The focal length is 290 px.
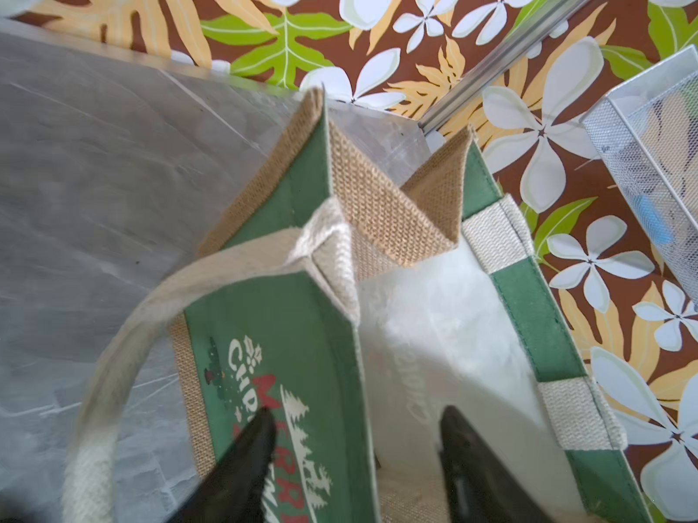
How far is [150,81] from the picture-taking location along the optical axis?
12.55 inches

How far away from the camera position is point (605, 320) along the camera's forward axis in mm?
491

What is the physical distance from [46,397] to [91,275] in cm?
8.4

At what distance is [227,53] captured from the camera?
14.93 inches

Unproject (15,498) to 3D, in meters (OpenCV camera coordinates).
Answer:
(-0.205, 0.137, 0.188)

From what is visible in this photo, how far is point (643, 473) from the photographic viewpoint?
18.87 inches

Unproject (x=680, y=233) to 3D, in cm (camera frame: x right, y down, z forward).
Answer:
(37.4, -3.0, 31.8)

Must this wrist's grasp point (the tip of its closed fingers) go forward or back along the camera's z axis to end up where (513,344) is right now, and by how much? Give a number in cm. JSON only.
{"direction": "forward", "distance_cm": 9.6}

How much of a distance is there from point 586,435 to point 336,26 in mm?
477

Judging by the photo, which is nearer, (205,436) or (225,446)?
(225,446)

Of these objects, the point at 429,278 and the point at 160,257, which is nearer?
the point at 429,278

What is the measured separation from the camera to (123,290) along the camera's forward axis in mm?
251

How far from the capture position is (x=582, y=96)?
0.478 meters

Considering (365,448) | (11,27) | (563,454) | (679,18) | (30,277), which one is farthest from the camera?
(679,18)

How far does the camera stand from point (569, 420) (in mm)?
168

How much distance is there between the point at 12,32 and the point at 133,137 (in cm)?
11.6

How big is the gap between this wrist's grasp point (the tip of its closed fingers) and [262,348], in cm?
7.8

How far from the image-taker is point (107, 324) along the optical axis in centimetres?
23.9

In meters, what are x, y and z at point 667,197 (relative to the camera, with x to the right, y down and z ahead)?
(0.359, -0.068, 0.318)

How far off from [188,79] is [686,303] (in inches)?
28.93

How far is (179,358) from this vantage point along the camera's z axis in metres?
0.255

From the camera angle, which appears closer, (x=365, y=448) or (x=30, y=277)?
(x=365, y=448)

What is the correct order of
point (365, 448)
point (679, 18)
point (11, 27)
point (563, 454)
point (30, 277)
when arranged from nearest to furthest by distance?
point (365, 448) < point (563, 454) < point (30, 277) < point (11, 27) < point (679, 18)

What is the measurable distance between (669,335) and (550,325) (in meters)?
0.451

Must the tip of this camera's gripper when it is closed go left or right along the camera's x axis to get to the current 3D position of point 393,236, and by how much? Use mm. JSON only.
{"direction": "right", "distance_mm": 19}

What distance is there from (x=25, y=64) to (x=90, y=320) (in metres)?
0.219

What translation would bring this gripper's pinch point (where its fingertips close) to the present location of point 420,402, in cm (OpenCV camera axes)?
(5.9, 6.3, 15.3)
